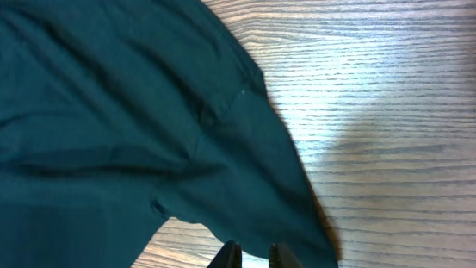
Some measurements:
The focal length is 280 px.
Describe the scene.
A dark blue-green piece of cloth, possibly a garment, lies crumpled across the left and middle of the view. Pale wood with visible grain shows around it, mostly on the right. Small black tips, probably the gripper's, poke in at the bottom edge.
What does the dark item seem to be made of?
Soft woven or knit fabric
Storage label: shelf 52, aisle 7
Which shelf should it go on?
It should go on shelf 52.
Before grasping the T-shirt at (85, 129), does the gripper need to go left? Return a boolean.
true
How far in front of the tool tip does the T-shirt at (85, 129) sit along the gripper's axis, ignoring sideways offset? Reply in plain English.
Ignoring sideways offset, the T-shirt at (85, 129) is ahead of the fingertips along the approach axis by 20.4 cm.
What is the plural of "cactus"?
Cacti or cactuses
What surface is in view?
It is a light-coloured wooden surface with visible grain.
